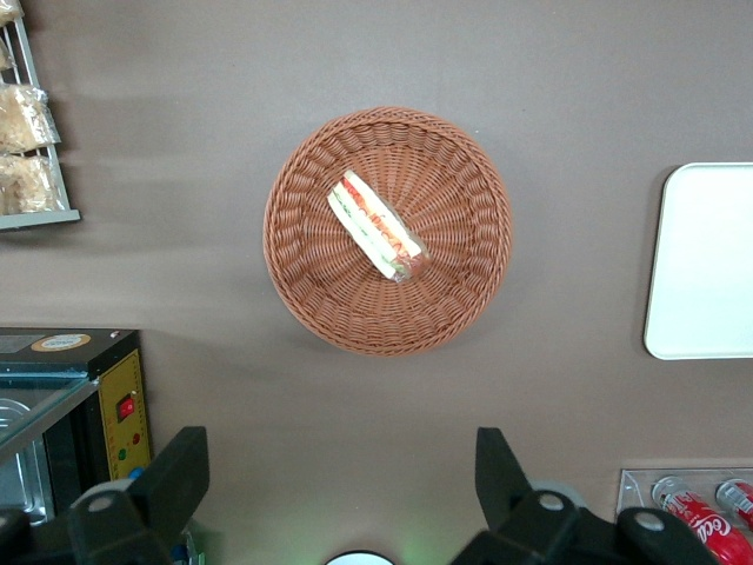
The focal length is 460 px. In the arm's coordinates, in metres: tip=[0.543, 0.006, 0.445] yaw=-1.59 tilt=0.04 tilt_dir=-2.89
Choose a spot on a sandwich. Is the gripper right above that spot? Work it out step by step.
Sandwich: at (378, 225)
Going straight down, the gripper lands at: (364, 260)
Error right in the image ≈ 0.017 m
Error up in the image ≈ 0.049 m
Image right, in the arm's axes = (cos(yaw), sin(yaw)) = (cos(-1.59), sin(-1.59)) = (-0.019, -1.000)
Image up, in the arm's axes = (-sin(yaw), cos(yaw)) = (1.000, -0.019)
Move = error right × image right + error up × image up = 0.017 × (-0.019, -1.000) + 0.049 × (1.000, -0.019) = (0.049, -0.018) m
Target = tip + move = (0.543, 0.006) + (0.049, -0.018) = (0.592, -0.012) m
Length of the move = √(0.049² + (-0.018)²) = 0.052 m
Lined up (within 0.02 m)? 0.052 ≥ 0.02, so no
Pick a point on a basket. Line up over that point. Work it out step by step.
Basket: at (464, 243)
Going straight down, the gripper lands at: (364, 260)
Error right in the image ≈ 0.128 m
Error up in the image ≈ 0.020 m
Image right, in the arm's axes = (cos(yaw), sin(yaw)) = (cos(-1.59), sin(-1.59)) = (-0.019, -1.000)
Image up, in the arm's axes = (-sin(yaw), cos(yaw)) = (1.000, -0.019)
Move = error right × image right + error up × image up = 0.128 × (-0.019, -1.000) + 0.020 × (1.000, -0.019) = (0.018, -0.128) m
Target = tip + move = (0.543, 0.006) + (0.018, -0.128) = (0.561, -0.122) m
Length of the move = √(0.018² + (-0.128)²) = 0.129 m
Lined up to begin with (within 0.02 m)? 0.129 ≥ 0.02, so no
